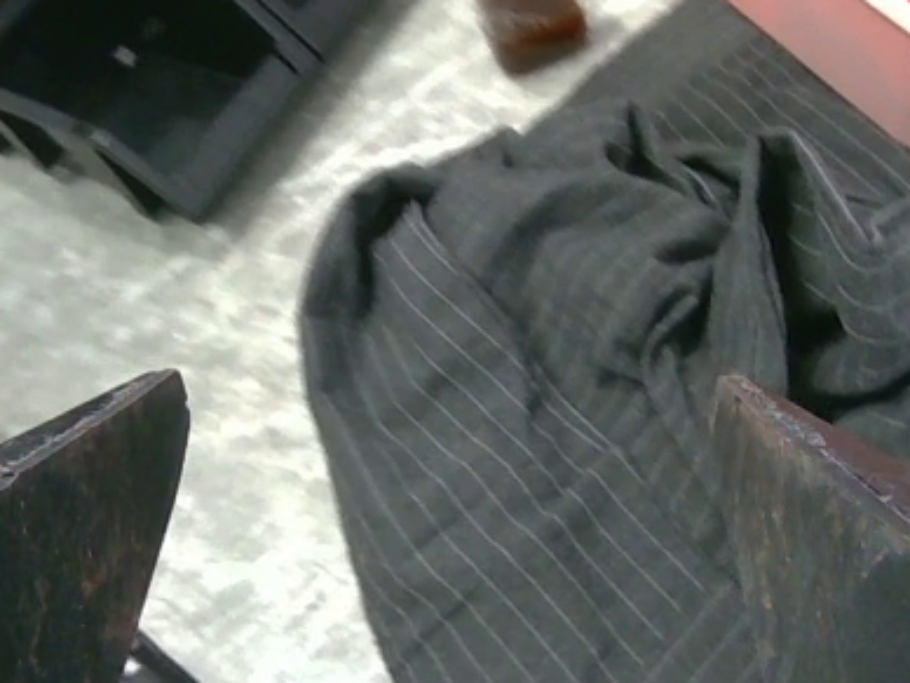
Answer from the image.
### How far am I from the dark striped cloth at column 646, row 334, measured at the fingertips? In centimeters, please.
~22.2 cm.

